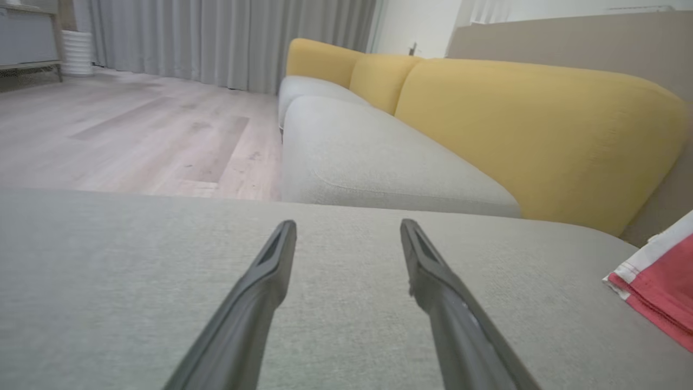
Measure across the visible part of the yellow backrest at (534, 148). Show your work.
Real span ≈ 41.3 cm
Edges: (522, 212), (551, 67)
Span in the image = √((551 − 522)² + (212 − 67)²) = 148 px
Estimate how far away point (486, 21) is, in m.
1.487
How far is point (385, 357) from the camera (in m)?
0.165
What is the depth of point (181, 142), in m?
1.355
